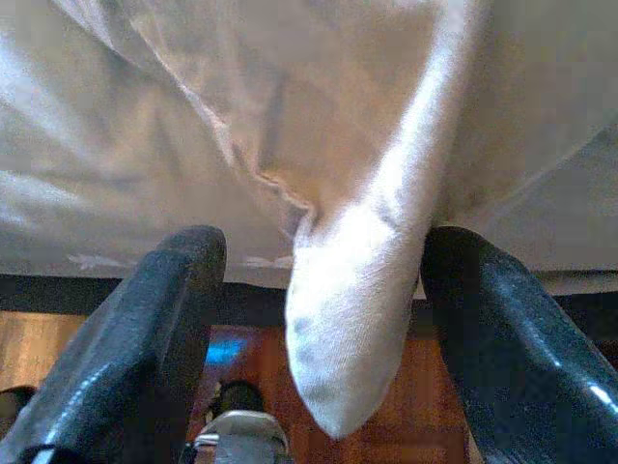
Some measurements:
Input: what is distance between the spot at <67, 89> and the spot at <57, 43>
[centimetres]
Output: 1.8 cm
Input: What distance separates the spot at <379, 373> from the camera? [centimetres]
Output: 9.1 cm
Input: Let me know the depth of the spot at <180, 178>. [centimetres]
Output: 16.6 cm
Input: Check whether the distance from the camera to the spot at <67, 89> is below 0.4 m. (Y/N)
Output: Y
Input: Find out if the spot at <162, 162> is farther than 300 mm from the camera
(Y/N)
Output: N
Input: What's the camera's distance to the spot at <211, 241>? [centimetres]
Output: 8.7 cm
